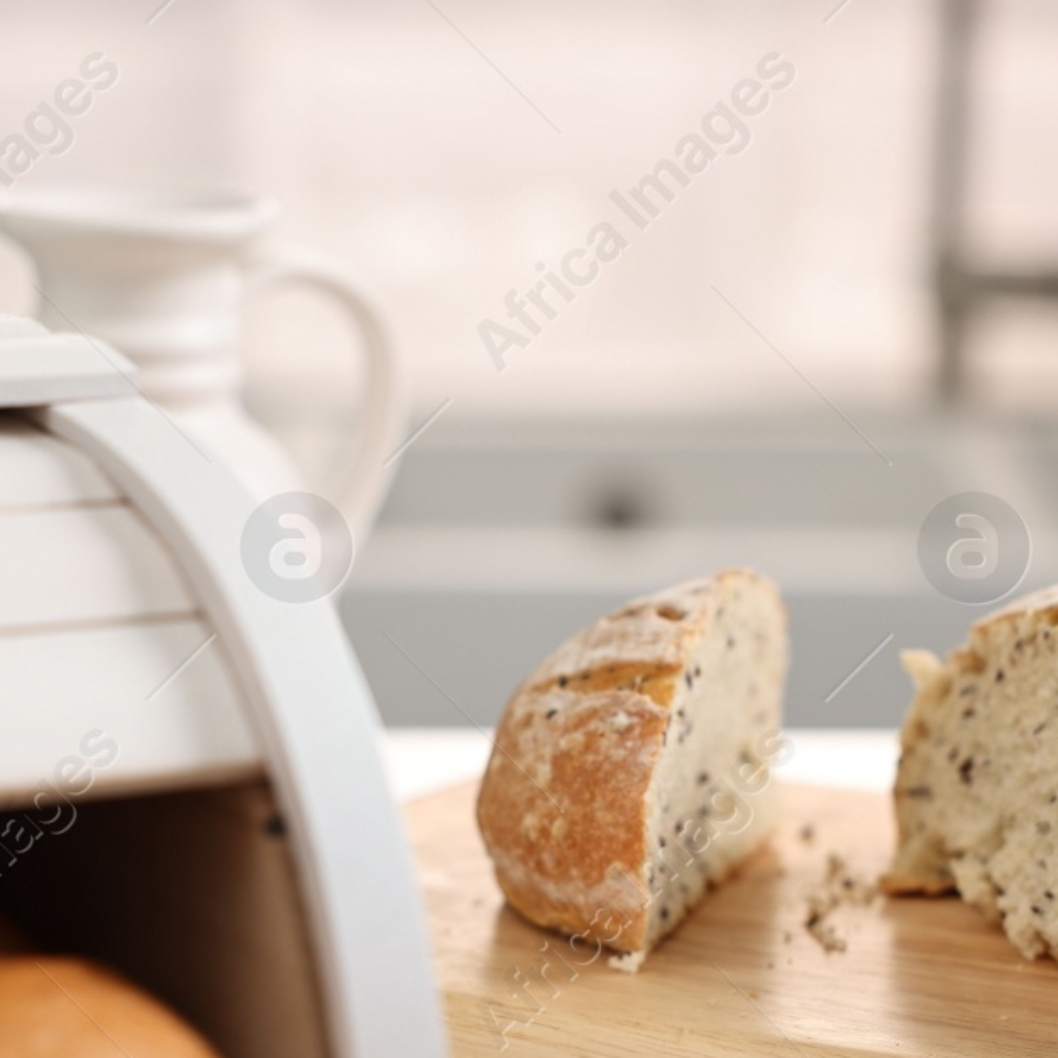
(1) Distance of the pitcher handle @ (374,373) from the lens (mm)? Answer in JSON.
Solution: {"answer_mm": 1002}
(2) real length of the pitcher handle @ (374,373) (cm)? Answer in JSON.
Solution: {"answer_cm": 8.1}
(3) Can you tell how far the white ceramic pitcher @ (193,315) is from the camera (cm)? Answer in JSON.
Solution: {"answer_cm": 90.4}
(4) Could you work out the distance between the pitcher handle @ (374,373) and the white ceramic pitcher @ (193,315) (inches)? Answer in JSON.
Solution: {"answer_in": 4.2}
